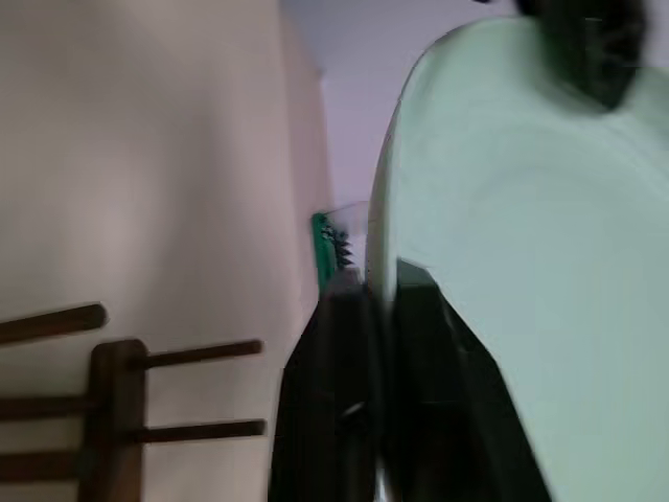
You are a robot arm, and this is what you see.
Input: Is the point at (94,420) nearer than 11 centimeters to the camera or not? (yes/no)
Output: No.
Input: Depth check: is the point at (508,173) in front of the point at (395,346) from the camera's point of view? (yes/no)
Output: No.
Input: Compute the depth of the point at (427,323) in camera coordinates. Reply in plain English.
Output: The z-distance from the camera to the point at (427,323) is 7.0 centimeters.
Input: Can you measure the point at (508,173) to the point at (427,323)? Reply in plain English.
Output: The direct distance between the point at (508,173) and the point at (427,323) works out to 9.5 centimeters.
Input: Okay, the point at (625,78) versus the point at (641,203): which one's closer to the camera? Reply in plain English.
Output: Checking the point at (625,78) against the point at (641,203), the one with less depth is the point at (625,78).
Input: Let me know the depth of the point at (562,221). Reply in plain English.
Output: The point at (562,221) has a depth from the camera of 15.3 centimeters.
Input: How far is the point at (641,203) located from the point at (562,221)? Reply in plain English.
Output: The distance separating the point at (641,203) and the point at (562,221) is roughly 5.0 centimeters.
